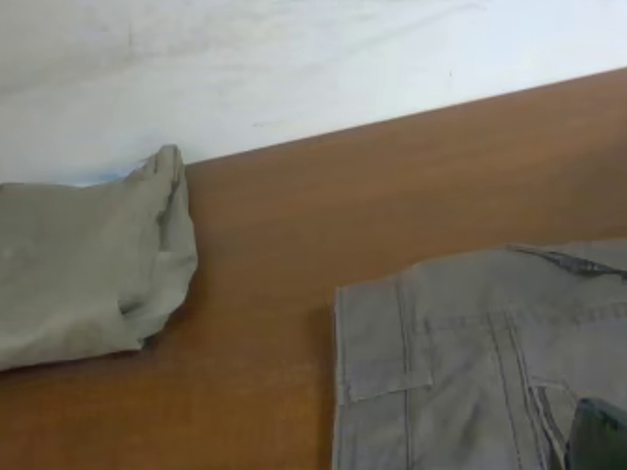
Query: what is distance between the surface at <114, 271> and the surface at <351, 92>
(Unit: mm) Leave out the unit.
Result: 306
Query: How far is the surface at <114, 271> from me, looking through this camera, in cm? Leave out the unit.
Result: 44
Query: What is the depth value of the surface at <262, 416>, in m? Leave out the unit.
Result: 0.33
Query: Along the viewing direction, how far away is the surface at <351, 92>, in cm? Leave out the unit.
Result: 61
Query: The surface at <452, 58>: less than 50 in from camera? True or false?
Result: true
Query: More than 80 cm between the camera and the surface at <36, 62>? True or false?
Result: false
